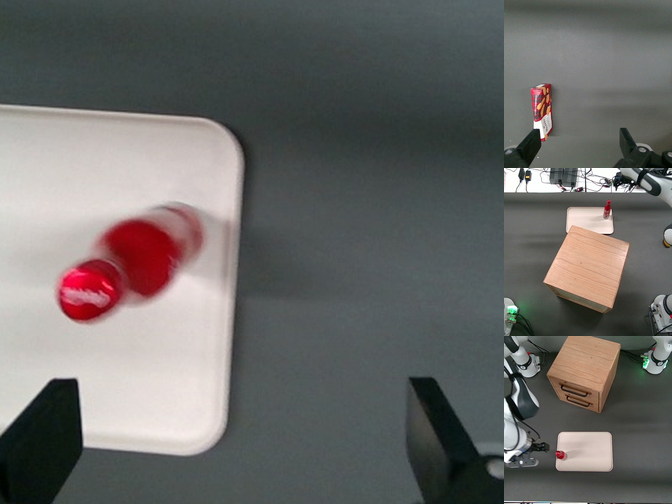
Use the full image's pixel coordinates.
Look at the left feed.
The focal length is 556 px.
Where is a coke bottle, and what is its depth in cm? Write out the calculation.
Position in the image: (133, 262)
Edges: (112, 227), (148, 298)
Apparent span = sqrt((148 - 112)^2 + (298 - 227)^2) = 80 px
Real span ≈ 4.4 cm
Depth = focal length * real span / apparent span = 556 * 4.4 / 80 = 30.6 cm
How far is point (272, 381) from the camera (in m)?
0.452
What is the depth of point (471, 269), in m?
0.445
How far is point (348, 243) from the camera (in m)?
0.444
